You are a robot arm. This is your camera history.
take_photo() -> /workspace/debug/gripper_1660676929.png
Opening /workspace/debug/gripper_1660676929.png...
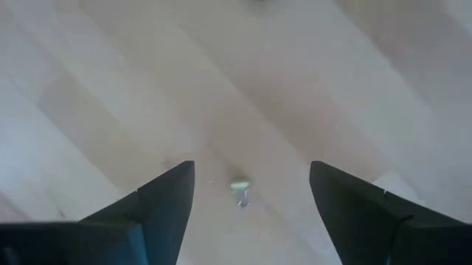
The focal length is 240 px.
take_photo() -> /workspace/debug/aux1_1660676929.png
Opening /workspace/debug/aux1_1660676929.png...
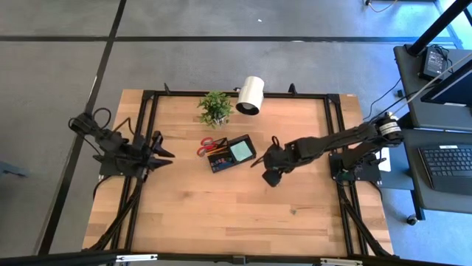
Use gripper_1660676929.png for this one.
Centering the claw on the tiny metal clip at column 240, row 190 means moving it 1 centimetre to the left and 6 centimetres down.
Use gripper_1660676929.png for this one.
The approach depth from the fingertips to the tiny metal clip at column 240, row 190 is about 7 centimetres.
